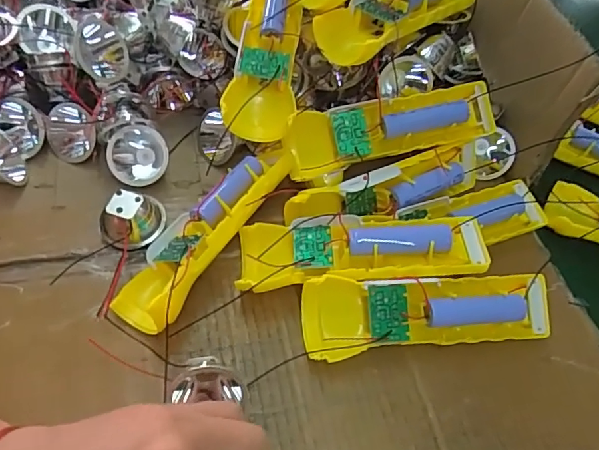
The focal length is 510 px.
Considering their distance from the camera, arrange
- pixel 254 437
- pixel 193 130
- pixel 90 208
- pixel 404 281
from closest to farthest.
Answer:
pixel 254 437 → pixel 404 281 → pixel 90 208 → pixel 193 130

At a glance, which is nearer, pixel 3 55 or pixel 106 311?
pixel 106 311

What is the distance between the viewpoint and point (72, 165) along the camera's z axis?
379mm

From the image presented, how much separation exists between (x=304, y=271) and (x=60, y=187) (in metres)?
0.19

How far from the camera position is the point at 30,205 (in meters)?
0.35

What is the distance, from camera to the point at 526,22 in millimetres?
367

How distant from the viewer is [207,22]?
39.5 cm

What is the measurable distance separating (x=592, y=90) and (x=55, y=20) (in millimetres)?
375

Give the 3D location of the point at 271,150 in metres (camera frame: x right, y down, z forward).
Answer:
(-0.021, -0.057, 0.392)

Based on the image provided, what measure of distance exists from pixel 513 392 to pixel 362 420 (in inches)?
3.71

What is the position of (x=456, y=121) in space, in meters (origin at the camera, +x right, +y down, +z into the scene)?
(0.112, -0.074, 0.361)

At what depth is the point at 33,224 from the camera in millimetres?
342

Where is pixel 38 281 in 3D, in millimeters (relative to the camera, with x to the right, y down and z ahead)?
(-170, 37, 328)

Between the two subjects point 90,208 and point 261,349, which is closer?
point 261,349

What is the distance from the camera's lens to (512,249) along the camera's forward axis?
14.65 inches

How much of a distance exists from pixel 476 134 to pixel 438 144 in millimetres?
30

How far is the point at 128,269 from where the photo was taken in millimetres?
340

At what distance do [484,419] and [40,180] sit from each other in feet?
1.11

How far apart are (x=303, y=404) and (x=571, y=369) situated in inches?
6.63

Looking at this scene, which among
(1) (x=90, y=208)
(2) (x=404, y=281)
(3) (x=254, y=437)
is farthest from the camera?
(1) (x=90, y=208)

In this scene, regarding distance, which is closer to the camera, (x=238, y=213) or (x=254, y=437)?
(x=254, y=437)

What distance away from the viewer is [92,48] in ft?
1.20

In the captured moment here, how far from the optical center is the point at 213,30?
0.40m
